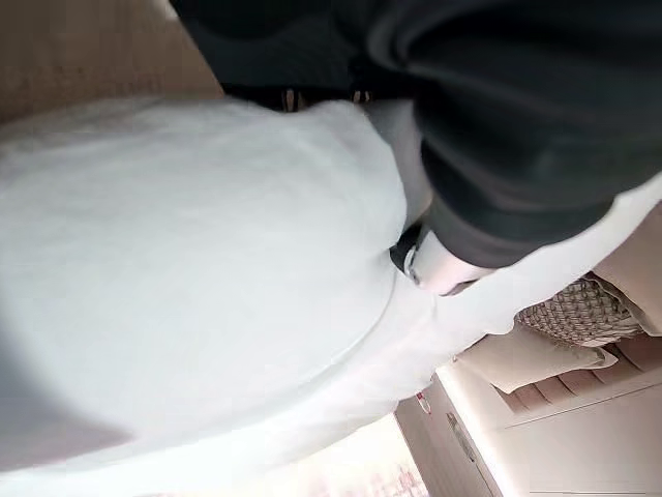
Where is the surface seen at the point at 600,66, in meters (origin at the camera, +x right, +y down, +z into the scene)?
(0.049, -0.037, 0.060)

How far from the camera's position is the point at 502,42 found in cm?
6.5

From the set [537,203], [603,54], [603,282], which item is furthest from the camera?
[603,282]

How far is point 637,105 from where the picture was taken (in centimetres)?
6.3

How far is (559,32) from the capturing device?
0.194ft

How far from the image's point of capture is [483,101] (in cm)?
7.9

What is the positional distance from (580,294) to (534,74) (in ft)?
3.248

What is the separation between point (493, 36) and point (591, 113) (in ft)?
0.082

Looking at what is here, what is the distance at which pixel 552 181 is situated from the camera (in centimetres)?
8.7

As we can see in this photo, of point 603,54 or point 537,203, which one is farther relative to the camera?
point 537,203

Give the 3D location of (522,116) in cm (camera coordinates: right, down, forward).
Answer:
(4.2, -3.4, 7.3)

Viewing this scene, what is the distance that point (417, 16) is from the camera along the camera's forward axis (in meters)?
0.070

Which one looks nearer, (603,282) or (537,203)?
(537,203)

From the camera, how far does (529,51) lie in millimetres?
63

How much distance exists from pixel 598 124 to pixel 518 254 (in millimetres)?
46

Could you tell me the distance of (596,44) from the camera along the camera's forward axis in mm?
58

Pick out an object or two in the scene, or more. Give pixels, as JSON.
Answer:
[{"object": "white cloth", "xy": [197, 268]}, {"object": "woven basket", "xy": [580, 312]}]
